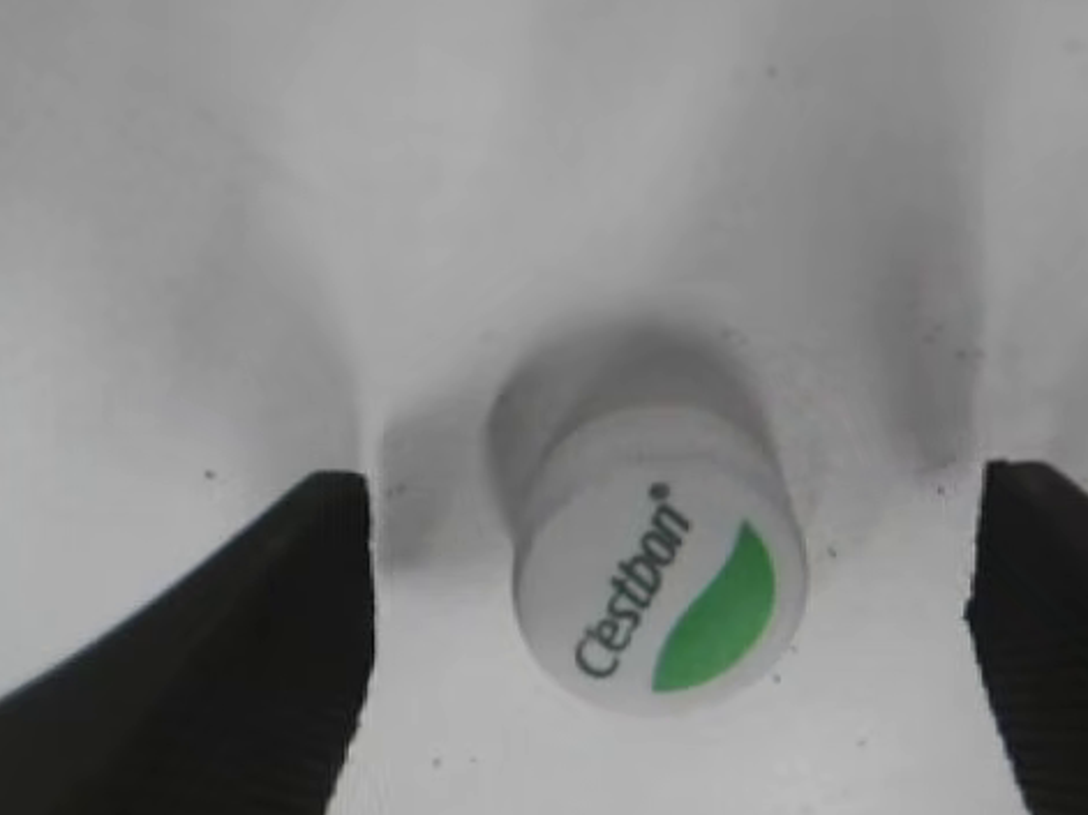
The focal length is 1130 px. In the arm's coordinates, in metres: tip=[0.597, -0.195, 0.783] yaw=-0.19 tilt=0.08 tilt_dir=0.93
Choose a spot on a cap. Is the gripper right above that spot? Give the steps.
Cap: at (647, 573)
Spot straight below the gripper: (682, 553)
Error right in the picture ≈ -0.004 m
Error up in the picture ≈ 0.002 m
Picture right, in the arm's axes = (cos(yaw), sin(yaw)) = (cos(-0.19), sin(-0.19)) = (0.982, -0.189)
Picture up, in the arm's axes = (-sin(yaw), cos(yaw)) = (0.189, 0.982)
Move = error right × picture right + error up × picture up = -0.004 × (0.982, -0.189) + 0.002 × (0.189, 0.982) = (-0.004, 0.003) m
Target = tip + move = (0.597, -0.195) + (-0.004, 0.003) = (0.593, -0.192) m
Length of the move = √((-0.004)² + 0.003²) = 0.005 m
Lined up (within 0.02 m)? 0.005 < 0.02, so yes
